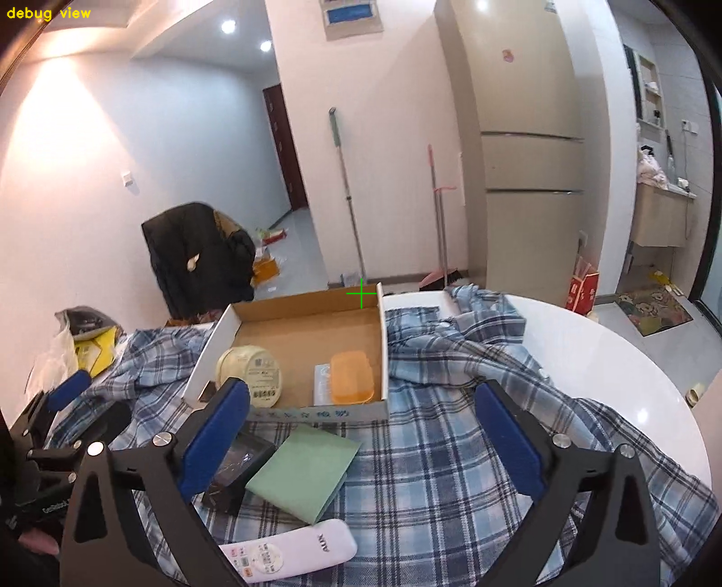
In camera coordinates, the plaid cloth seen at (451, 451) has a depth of twenty-one centimetres.
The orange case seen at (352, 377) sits twenty-six centimetres from the camera.
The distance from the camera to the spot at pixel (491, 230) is one hundred nine centimetres.
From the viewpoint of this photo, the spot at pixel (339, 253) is one hundred seventy-seven centimetres away.
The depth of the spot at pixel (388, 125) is one hundred twenty-nine centimetres.
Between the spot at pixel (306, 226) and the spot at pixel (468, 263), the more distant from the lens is the spot at pixel (306, 226).
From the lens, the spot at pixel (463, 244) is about one hundred sixty centimetres away.
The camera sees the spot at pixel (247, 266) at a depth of one hundred forty-seven centimetres.
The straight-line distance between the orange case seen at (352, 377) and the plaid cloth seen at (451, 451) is twelve centimetres.
